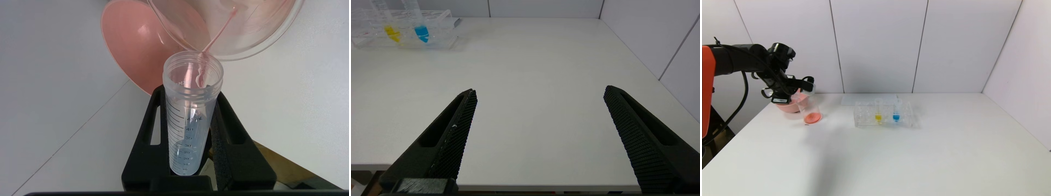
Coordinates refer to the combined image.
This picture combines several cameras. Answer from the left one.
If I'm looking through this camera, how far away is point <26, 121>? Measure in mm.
About 260 mm
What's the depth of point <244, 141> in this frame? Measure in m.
About 0.08 m
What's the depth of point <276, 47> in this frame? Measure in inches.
About 8 in
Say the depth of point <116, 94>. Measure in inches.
About 16 in
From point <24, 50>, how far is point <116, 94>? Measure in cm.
About 21 cm
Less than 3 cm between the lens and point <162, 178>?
No
